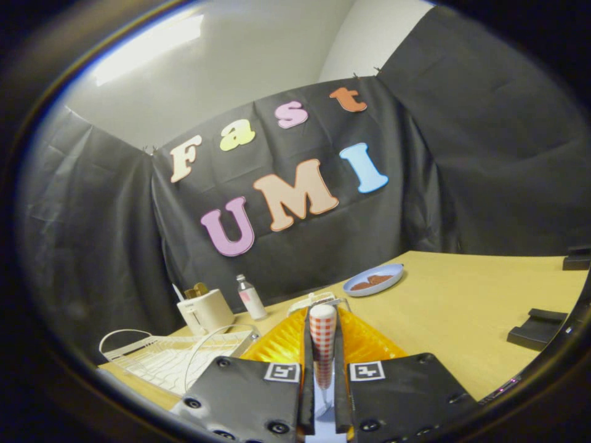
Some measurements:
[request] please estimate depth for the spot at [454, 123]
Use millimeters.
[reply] 604
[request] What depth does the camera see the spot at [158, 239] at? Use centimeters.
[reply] 104.9
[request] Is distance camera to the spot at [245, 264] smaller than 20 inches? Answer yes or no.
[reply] No.
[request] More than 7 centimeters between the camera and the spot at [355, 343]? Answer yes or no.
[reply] Yes.
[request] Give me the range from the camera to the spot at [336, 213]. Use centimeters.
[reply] 94.2
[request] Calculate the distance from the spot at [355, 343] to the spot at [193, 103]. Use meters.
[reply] 2.041
